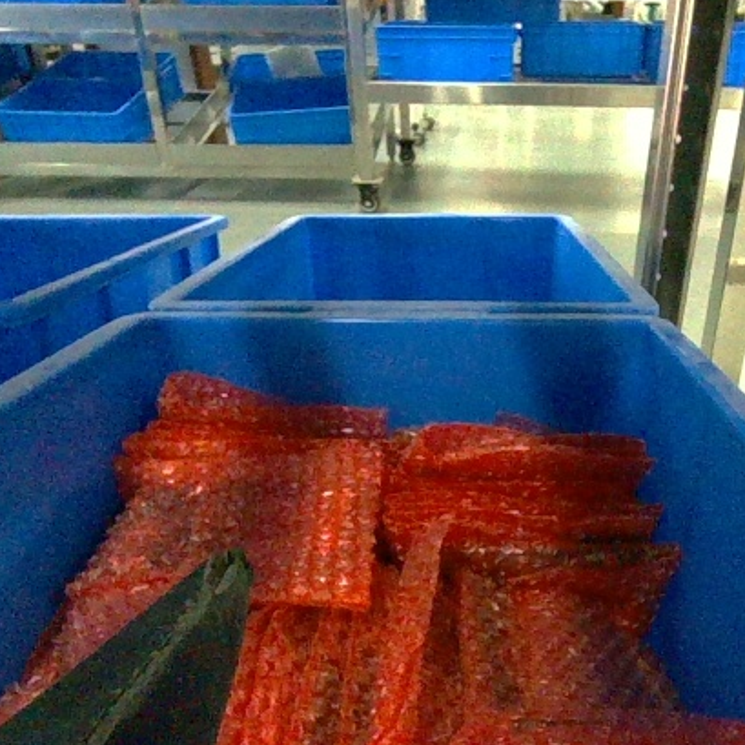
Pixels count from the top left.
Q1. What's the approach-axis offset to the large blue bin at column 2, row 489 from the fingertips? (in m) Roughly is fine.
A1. 0.18 metres

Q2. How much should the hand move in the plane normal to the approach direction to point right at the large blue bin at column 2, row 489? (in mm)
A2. 218 millimetres left and 116 millimetres down

